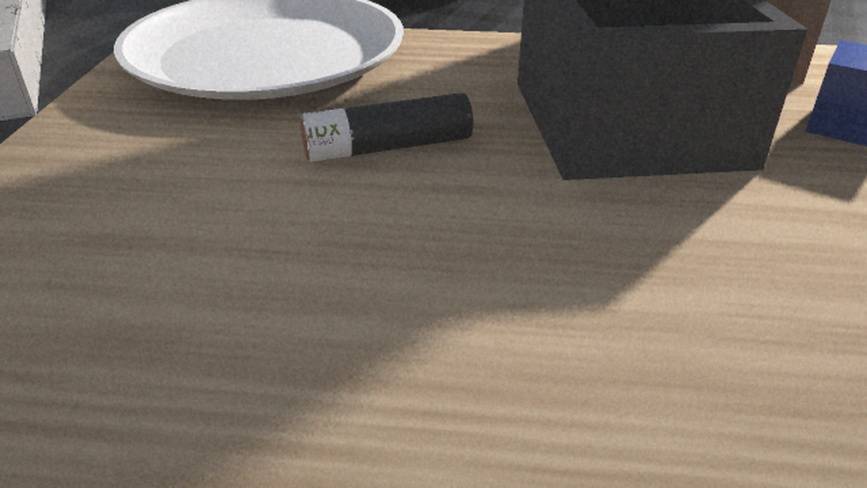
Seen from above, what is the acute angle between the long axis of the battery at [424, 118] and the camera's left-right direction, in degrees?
18
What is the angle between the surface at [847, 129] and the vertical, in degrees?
0
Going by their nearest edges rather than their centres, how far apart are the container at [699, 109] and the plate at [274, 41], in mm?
57
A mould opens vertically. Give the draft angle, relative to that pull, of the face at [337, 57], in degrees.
90
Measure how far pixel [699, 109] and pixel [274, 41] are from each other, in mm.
217
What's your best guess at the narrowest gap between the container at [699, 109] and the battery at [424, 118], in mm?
29
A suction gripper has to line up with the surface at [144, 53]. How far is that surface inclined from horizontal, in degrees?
27
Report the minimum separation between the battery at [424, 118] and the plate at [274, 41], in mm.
29
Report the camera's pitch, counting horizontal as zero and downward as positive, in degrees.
36
